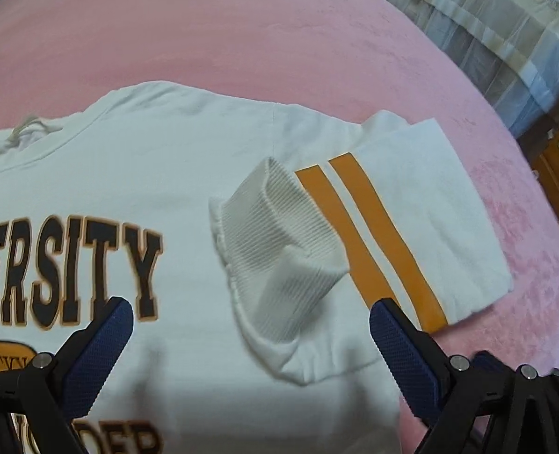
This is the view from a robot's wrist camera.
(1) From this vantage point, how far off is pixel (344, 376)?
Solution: about 14.7cm
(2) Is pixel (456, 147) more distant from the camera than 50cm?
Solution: no
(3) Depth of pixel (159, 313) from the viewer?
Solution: about 14.7cm
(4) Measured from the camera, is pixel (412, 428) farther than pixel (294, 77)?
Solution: no
